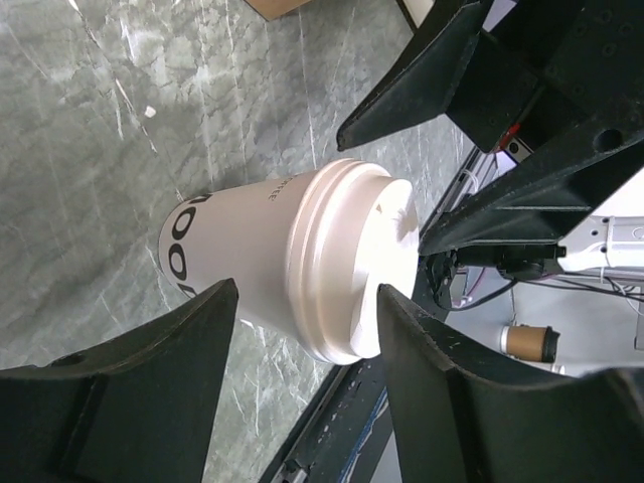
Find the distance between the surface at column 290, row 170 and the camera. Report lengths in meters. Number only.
0.304
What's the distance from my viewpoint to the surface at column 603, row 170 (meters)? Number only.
0.163
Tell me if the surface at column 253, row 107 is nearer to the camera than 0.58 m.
Yes
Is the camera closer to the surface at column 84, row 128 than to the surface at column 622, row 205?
Yes
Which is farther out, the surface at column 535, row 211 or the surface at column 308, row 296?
surface at column 535, row 211
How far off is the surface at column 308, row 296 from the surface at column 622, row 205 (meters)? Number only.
0.813
